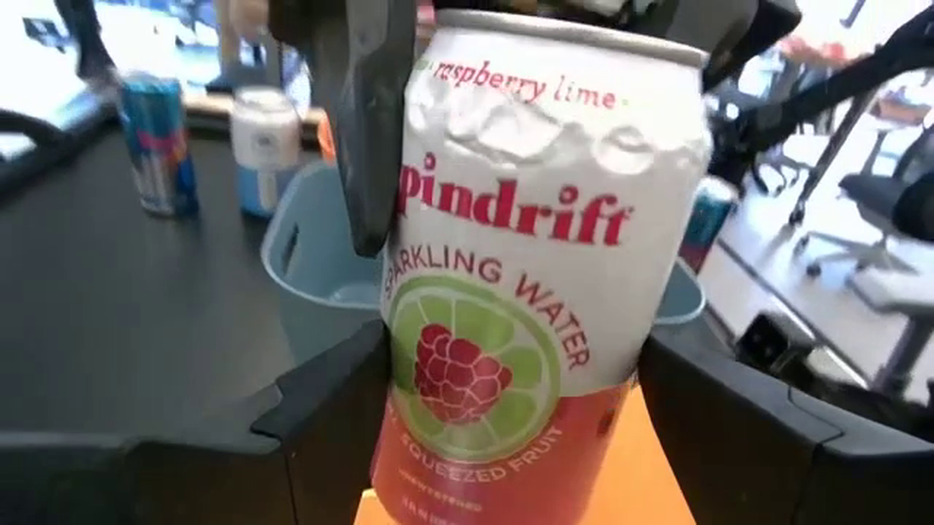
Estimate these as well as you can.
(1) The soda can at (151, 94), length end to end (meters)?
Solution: My estimate is 0.138 m.
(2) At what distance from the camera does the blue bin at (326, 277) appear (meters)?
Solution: It's about 0.397 m away.
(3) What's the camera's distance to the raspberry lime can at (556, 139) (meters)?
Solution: It's 0.073 m away.
